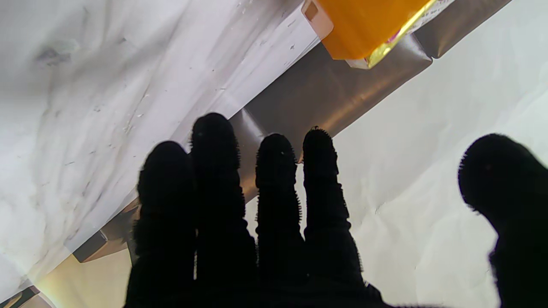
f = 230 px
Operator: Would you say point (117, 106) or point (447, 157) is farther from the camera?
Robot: point (447, 157)
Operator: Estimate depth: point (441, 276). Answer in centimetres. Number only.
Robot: 51.8
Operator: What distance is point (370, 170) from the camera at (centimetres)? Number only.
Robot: 51.9
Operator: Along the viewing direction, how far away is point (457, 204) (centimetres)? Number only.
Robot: 51.2
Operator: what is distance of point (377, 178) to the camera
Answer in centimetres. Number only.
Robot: 51.8
